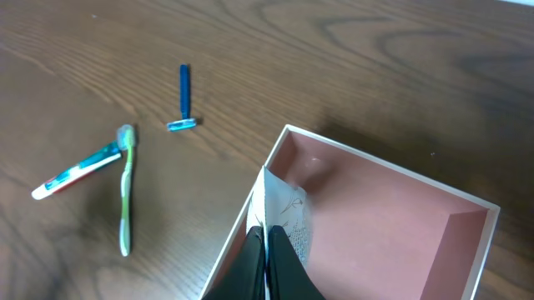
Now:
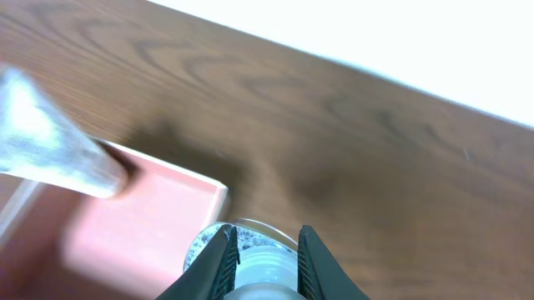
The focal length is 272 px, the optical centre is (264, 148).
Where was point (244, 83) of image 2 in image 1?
[456, 62]
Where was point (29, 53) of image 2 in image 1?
[213, 41]
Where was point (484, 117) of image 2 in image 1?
out of view
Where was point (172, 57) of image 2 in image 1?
[358, 33]
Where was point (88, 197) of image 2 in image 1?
hidden
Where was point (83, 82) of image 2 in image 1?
[264, 68]
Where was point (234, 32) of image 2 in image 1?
out of view
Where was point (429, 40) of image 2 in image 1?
out of view
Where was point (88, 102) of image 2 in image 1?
[272, 89]
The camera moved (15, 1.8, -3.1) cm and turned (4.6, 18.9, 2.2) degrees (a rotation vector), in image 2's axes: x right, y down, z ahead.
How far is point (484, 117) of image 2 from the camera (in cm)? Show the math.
Same point in image 1: out of view, so can't triangulate
Depth ≈ 45.2 cm
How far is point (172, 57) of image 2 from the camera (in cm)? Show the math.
Same point in image 1: (358, 33)
Lens distortion: small
Corrected for the turn = (358, 33) rotated by (-4.6, -18.9, -2.2) degrees = (260, 62)
Disparity in x = 260 - 172 = 88 px
Pixels from centre = 260 - 264 = -4 px
Depth = (focal length · move right - pixels from centre · move ahead) / disparity = (272 · 15 - (-4) · (-3.1)) / 88 = (4080 - 12.4) / 88 = 4067.6 / 88 = 46.2 cm
